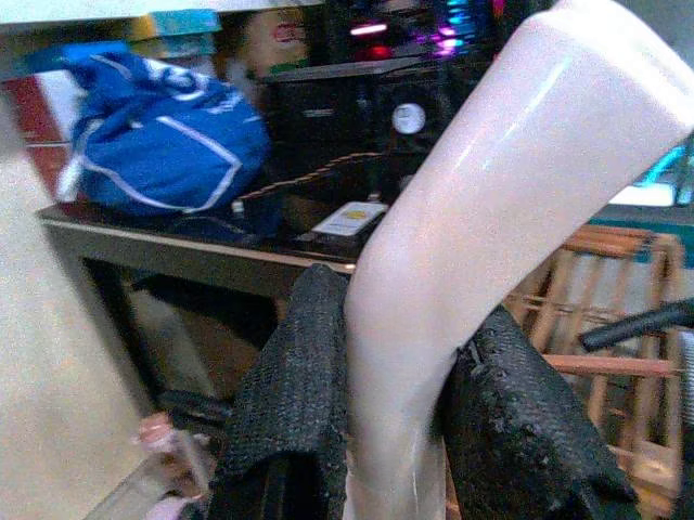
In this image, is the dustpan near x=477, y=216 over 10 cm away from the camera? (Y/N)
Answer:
N
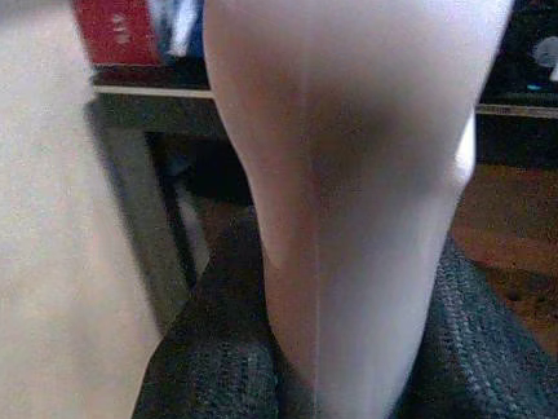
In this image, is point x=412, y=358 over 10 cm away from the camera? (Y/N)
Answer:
N
